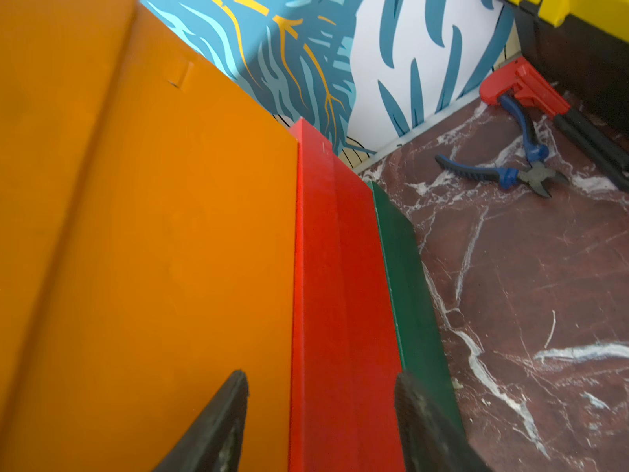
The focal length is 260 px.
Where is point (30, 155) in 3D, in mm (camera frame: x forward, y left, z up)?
(89, 95, 25)

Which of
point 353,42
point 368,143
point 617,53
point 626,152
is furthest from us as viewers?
point 368,143

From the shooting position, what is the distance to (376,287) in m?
0.23

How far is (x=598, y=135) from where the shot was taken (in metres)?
0.26

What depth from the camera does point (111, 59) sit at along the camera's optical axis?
0.392ft

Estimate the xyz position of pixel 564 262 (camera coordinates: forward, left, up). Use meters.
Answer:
(0.259, -0.249, -0.025)

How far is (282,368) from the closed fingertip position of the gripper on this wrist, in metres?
0.05

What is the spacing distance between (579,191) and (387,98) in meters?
0.28

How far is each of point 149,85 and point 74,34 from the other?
0.03 m

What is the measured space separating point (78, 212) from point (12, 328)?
0.124 ft

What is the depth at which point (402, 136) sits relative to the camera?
0.48 meters

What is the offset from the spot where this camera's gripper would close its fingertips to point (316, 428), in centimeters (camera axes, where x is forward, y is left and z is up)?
(4.0, 0.1, -4.2)

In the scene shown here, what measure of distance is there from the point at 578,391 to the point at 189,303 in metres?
0.32

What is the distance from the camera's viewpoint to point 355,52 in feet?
1.24

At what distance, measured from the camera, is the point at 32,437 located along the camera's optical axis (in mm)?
78

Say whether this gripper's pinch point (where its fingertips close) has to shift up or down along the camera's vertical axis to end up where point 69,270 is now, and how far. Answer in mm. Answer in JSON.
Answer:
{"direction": "up", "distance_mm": 38}

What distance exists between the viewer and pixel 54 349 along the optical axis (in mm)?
85

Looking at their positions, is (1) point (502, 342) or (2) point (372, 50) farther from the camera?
(2) point (372, 50)

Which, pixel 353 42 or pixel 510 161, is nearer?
pixel 510 161

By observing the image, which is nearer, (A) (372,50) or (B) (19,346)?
(B) (19,346)

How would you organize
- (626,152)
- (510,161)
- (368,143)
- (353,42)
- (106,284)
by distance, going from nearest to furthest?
(106,284)
(626,152)
(510,161)
(353,42)
(368,143)

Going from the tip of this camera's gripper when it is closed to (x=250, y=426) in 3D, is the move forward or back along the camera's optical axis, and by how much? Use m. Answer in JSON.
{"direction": "forward", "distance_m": 0.026}

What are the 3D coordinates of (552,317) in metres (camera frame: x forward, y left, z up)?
(0.252, -0.230, -0.073)

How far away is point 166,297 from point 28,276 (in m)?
0.04

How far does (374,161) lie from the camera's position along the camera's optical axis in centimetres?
50.6

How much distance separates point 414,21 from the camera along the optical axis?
13.72 inches

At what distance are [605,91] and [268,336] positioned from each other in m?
0.36
